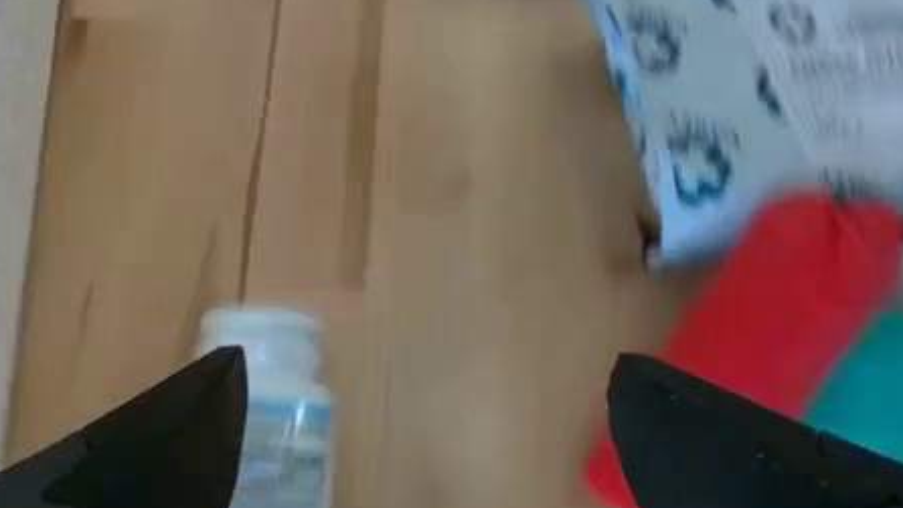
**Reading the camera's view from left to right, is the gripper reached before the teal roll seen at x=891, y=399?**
yes

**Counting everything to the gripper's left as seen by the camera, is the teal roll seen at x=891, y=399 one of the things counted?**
no

